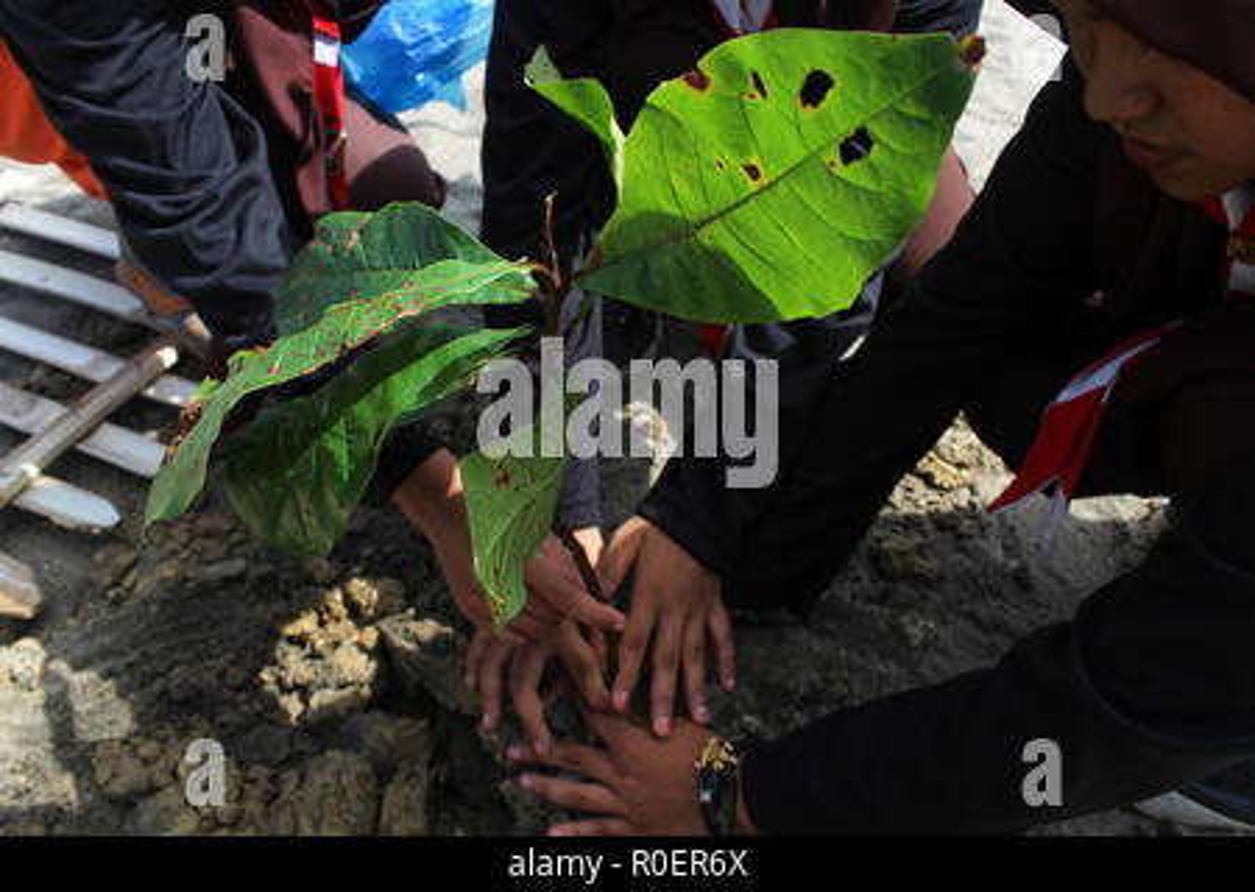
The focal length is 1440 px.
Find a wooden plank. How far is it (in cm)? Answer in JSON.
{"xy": [68, 505], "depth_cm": 141.9}
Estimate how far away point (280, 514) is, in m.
0.91
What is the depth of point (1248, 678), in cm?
91.2
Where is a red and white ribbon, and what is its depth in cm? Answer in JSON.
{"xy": [1075, 430], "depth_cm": 110.6}
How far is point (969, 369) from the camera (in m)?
1.22
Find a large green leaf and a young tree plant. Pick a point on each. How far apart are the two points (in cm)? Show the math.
Large green leaf: pixel (782, 174), depth ≈ 76.1 cm
Young tree plant: pixel (673, 238), depth ≈ 79.5 cm
Difference across the image ≈ 6.3 cm
Depth difference = 79.5 − 76.1 = 3.4 cm
Total distance = √(difference across the image² + depth difference²) = √(6.3² + 3.4²) = 7.2 cm
